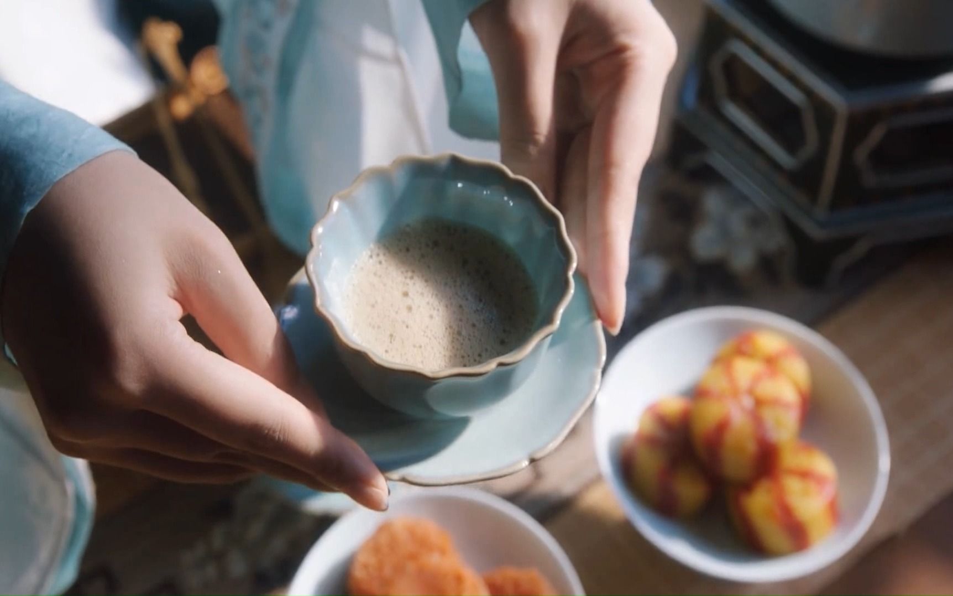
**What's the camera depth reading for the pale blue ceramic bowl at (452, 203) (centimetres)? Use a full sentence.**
The depth at the pale blue ceramic bowl at (452, 203) is 45.7 centimeters.

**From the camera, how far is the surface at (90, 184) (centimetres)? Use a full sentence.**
Measured from the camera, the surface at (90, 184) is 40.7 centimeters away.

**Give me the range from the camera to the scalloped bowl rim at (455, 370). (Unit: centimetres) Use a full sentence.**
The distance from the camera to the scalloped bowl rim at (455, 370) comes out to 39.9 centimeters.

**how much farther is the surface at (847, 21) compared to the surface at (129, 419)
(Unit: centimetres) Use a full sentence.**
Along the depth axis, the surface at (847, 21) lies beyond the surface at (129, 419) by 18.2 centimeters.

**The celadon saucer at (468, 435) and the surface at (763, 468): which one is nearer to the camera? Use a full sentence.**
Comparing how far the celadon saucer at (468, 435) and the surface at (763, 468) are from the camera, the nearer is the celadon saucer at (468, 435).

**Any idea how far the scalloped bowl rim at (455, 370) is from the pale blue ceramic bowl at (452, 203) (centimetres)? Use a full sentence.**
The actual distance between the scalloped bowl rim at (455, 370) and the pale blue ceramic bowl at (452, 203) is close to 7.9 centimeters.

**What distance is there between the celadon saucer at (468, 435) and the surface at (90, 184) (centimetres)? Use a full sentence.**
The distance from the celadon saucer at (468, 435) to the surface at (90, 184) is 14.3 centimeters.

